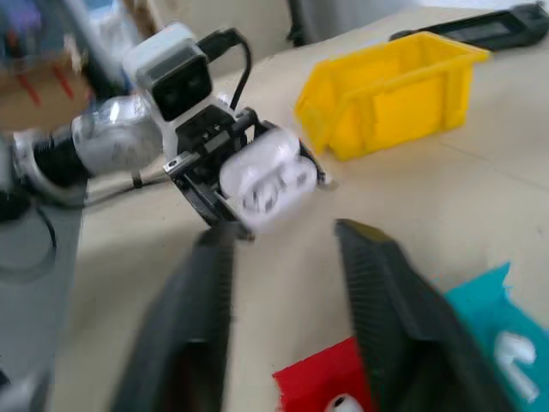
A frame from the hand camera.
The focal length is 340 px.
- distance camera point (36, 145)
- 31.1 centimetres.
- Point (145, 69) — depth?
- 21.7 centimetres.
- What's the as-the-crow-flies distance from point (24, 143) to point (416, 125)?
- 39.4 centimetres.
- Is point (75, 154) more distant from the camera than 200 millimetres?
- Yep.
